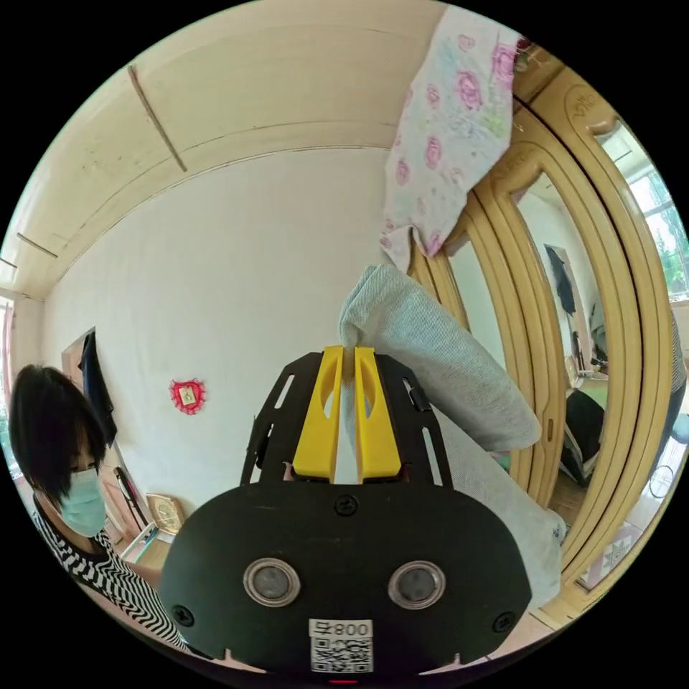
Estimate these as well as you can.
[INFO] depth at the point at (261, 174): 0.706 m.
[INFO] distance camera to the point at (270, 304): 0.790 m.
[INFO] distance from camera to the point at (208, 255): 0.712 m.
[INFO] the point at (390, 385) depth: 0.088 m.
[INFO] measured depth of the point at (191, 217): 0.664 m.
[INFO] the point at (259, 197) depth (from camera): 0.722 m.
